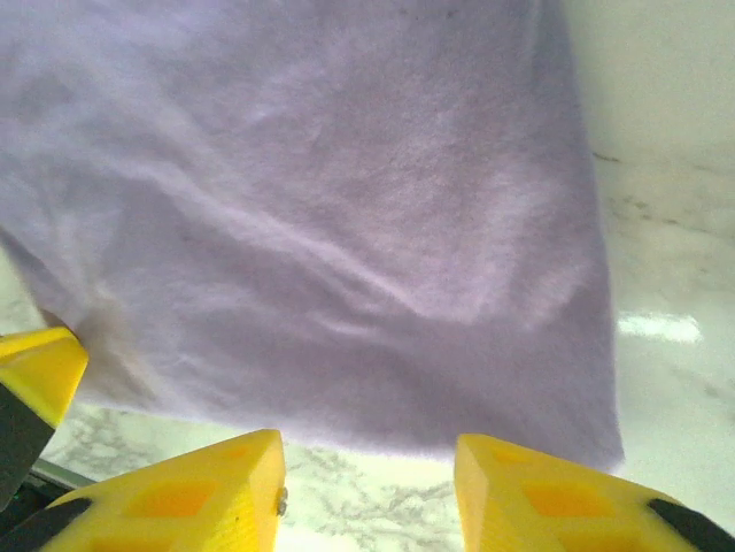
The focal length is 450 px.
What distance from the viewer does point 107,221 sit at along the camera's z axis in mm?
200

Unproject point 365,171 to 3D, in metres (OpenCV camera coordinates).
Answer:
(0.000, -0.031, 0.131)

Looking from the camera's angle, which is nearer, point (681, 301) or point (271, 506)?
point (271, 506)

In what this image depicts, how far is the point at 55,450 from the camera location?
0.359 meters

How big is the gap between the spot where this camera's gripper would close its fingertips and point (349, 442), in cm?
8.7

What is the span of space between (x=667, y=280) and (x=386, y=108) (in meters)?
0.083

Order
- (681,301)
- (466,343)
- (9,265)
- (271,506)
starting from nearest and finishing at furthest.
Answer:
1. (271,506)
2. (681,301)
3. (466,343)
4. (9,265)

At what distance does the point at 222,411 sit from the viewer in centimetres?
20.7

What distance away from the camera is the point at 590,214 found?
109 mm

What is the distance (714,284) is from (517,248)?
4.5 centimetres

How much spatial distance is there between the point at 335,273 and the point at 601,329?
3.18 inches

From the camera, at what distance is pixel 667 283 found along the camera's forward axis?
0.354 ft

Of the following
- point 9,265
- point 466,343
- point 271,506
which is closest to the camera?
point 271,506

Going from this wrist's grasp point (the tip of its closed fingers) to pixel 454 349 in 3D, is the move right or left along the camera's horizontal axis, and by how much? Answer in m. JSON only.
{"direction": "right", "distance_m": 0.027}

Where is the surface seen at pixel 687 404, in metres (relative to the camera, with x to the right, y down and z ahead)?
(0.084, 0.033, 0.117)

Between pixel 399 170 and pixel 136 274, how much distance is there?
0.457 ft

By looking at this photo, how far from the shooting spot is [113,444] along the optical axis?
30.1 centimetres

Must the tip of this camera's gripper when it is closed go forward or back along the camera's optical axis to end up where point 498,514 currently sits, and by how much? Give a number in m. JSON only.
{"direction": "back", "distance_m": 0.028}

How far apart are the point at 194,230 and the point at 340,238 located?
69 millimetres

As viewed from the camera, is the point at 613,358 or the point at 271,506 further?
the point at 613,358

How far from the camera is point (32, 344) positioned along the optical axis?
0.223 metres

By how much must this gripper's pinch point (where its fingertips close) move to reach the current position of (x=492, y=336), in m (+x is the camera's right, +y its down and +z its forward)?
(0.036, -0.019, 0.041)

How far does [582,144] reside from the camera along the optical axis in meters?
0.104

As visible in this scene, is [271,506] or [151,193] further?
[151,193]

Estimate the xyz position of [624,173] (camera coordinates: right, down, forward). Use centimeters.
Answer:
(5.9, -2.4, 10.3)

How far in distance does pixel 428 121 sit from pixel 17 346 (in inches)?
8.92

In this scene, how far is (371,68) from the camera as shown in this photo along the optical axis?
0.119 meters
